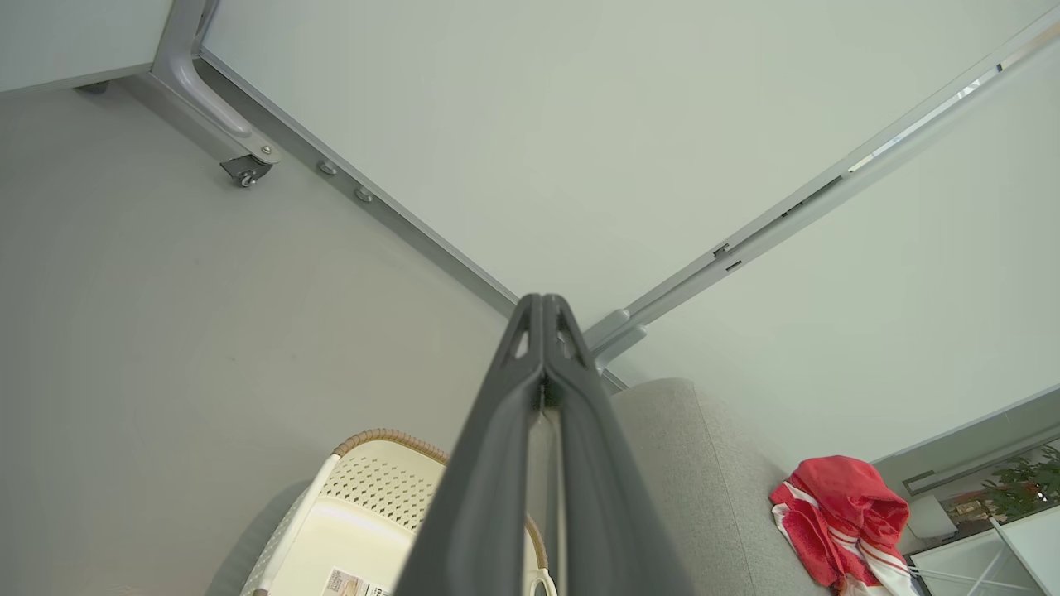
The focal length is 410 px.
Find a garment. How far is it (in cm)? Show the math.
Pixel: (840, 516)
Edge pixels: (784, 534), (905, 522)
Apparent size = sqrt((905 - 784)^2 + (534 - 522)^2) = 122 px
Physical size: about 15.3 cm
Distance = focal length * physical size / apparent size = 410 * 15.3 / 122 = 51.4 cm
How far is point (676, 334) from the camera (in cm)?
97.2
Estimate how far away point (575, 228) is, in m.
0.829
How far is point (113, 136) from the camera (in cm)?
55.2
